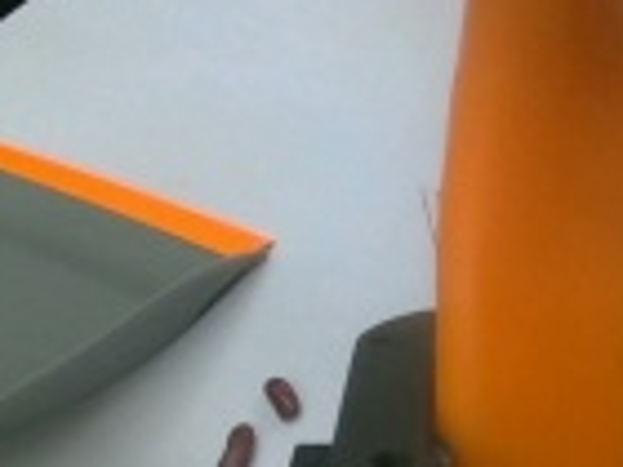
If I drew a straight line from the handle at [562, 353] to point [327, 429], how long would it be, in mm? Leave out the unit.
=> 204
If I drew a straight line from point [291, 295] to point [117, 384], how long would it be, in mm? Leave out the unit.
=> 62
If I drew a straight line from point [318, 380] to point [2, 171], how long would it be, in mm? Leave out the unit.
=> 189
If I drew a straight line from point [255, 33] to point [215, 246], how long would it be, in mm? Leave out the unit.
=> 139
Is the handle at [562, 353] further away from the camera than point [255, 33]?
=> No.
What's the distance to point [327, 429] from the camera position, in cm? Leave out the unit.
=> 27.7
